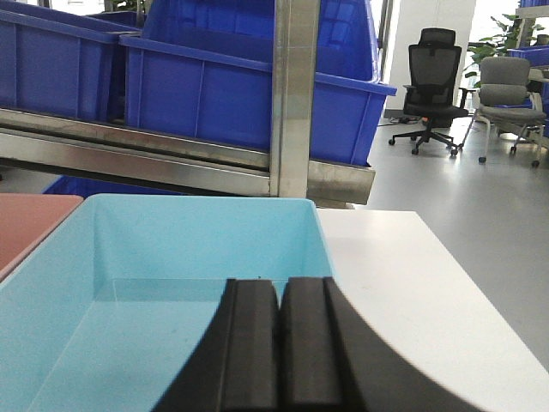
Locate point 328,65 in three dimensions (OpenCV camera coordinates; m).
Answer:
(0.122, -0.271, 0.918)

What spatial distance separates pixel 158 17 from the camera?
77.3 cm

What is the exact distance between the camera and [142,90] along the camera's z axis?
71.4 centimetres

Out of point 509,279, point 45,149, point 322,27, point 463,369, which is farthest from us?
point 509,279

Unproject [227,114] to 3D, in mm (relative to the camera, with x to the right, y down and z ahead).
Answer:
(-74, -131, 720)

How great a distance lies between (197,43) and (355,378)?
95.4 centimetres

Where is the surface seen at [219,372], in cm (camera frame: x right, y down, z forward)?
(-0.9, 3.2, 7.7)

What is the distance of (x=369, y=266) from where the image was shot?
537 mm

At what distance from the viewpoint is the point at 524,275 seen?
208.7 cm

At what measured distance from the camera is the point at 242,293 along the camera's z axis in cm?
10.3

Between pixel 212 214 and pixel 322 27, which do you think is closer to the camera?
pixel 212 214

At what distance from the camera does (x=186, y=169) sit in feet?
2.272

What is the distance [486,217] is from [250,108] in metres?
2.432

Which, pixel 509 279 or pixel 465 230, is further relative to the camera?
pixel 465 230

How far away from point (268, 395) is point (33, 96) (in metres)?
0.784

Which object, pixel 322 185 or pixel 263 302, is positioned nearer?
pixel 263 302

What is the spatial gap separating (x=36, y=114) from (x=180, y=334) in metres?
0.507

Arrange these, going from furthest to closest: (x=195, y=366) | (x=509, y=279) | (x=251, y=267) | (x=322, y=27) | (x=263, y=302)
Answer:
(x=509, y=279) → (x=322, y=27) → (x=251, y=267) → (x=263, y=302) → (x=195, y=366)

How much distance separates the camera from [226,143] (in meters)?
0.725

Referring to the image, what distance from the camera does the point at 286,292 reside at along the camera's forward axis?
0.337ft

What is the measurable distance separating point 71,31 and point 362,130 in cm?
49.2

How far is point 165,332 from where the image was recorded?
15.79 inches

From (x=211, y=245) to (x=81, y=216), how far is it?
130 mm
